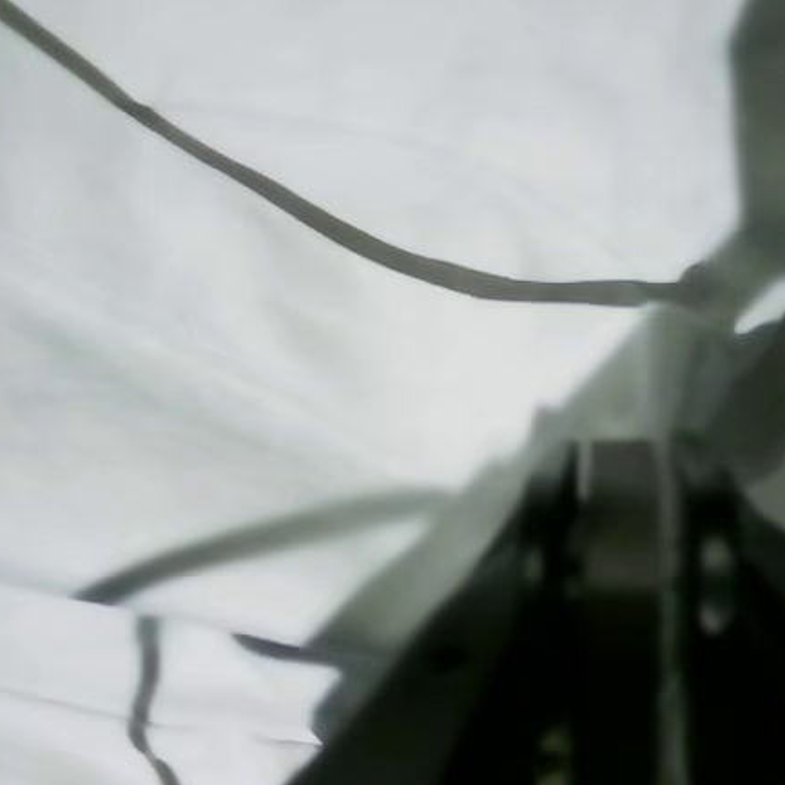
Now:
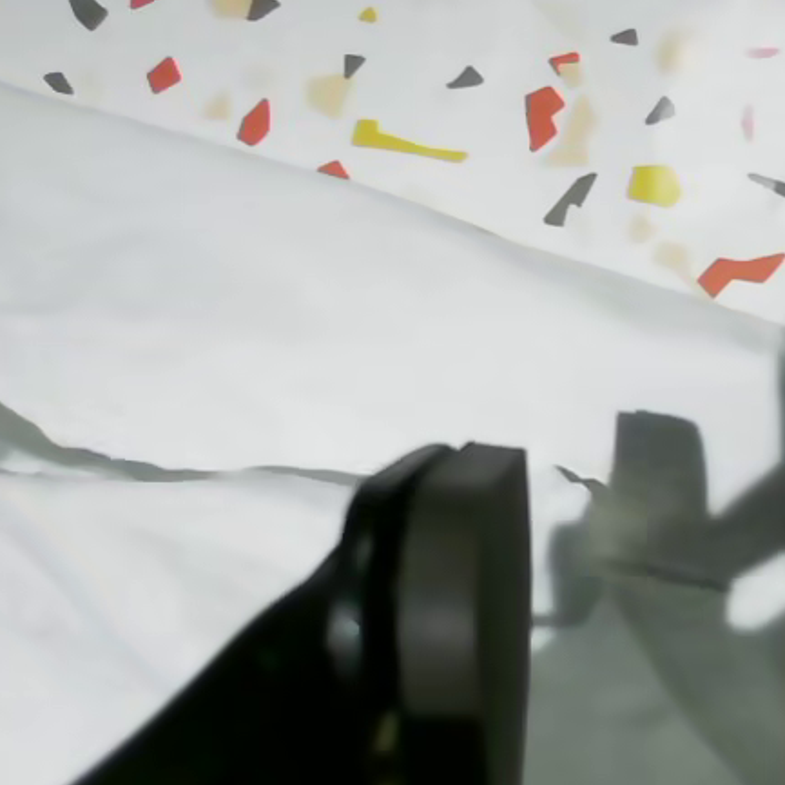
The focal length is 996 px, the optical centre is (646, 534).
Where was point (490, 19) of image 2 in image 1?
out of view
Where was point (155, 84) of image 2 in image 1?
out of view
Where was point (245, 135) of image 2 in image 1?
out of view
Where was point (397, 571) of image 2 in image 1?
on the gripper
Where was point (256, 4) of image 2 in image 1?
out of view
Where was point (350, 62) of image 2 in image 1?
out of view
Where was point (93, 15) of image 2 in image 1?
out of view
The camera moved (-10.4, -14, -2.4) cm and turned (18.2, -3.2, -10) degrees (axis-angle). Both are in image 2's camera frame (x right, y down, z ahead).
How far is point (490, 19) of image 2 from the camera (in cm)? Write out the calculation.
In image 1: out of view, so can't triangulate
Depth ≈ 24.3 cm
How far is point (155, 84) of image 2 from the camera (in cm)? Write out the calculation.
In image 1: out of view, so can't triangulate
Depth ≈ 24.5 cm
